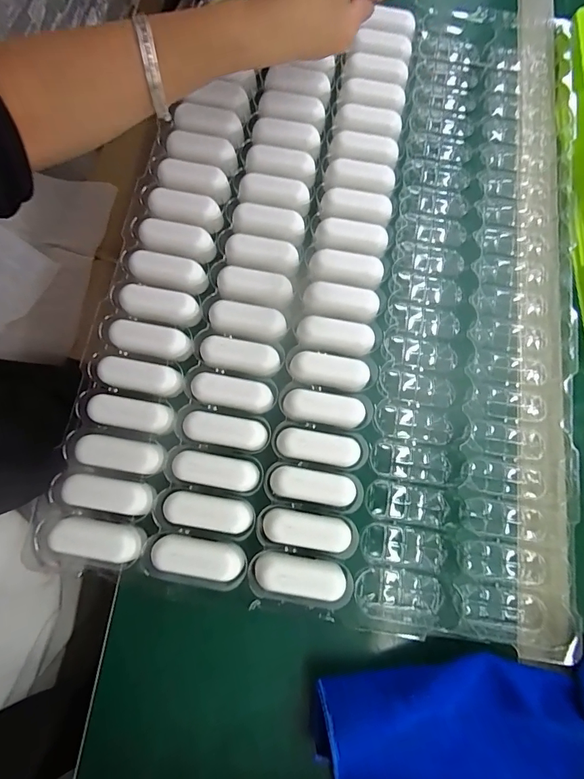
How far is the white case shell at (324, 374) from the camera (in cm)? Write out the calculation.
Edges: (288, 365), (369, 378)
Actual span: about 6.6 cm
Apparent span = sqrt((369 - 288)^2 + (378 - 365)^2) = 82 px
Focal length: about 390 px
Depth = focal length * actual span / apparent span = 390 * 6.6 / 82 = 31.4 cm
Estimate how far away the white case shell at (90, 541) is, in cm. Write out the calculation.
Edges: (49, 534), (142, 549)
Actual span: about 6.7 cm
Apparent span = sqrt((142 - 49)^2 + (549 - 534)^2) = 94 px
Depth = focal length * actual span / apparent span = 390 * 6.7 / 94 = 27.8 cm
